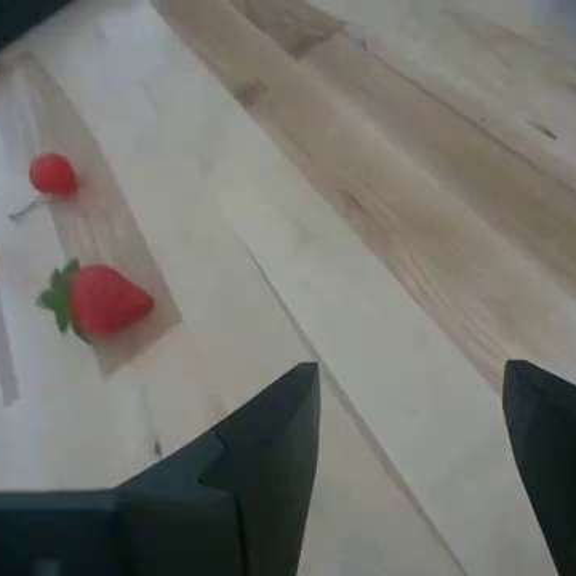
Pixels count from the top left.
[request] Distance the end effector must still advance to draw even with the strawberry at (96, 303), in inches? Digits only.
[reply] 4.9
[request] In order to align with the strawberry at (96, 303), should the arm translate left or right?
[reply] left
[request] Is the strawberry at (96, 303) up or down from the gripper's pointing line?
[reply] down
